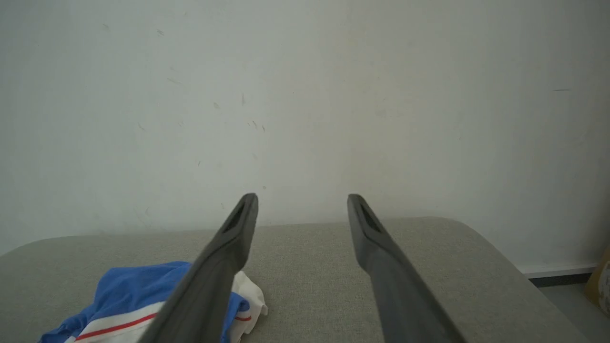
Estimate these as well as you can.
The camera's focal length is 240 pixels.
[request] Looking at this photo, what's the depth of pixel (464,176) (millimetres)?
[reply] about 542 millimeters
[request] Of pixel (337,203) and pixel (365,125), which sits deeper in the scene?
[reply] pixel (337,203)
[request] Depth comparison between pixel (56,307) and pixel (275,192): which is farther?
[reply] pixel (275,192)
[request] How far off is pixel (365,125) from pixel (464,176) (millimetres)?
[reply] about 265 millimeters
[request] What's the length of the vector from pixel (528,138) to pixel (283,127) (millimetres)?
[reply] about 538 millimeters
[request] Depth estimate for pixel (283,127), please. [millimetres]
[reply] about 529 millimeters
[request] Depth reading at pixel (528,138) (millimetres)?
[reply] about 497 millimeters
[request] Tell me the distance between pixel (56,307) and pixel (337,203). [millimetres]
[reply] about 538 millimeters
